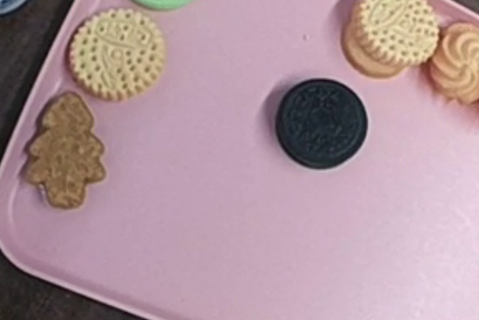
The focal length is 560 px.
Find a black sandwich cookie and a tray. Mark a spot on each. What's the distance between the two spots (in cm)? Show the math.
Black sandwich cookie: at (320, 120), depth ≈ 27.2 cm
Tray: at (395, 276), depth ≈ 28.9 cm
Offset across the image ≈ 8.8 cm
Depth offset = 28.9 - 27.2 = 1.7 cm
Straight-line distance = sqrt(offset across the image^2 + depth offset^2) = sqrt(8.8^2 + 1.7^2) = 9.0 cm
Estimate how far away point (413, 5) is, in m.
0.276
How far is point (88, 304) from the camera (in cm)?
26.6
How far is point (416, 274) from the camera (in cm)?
29.2
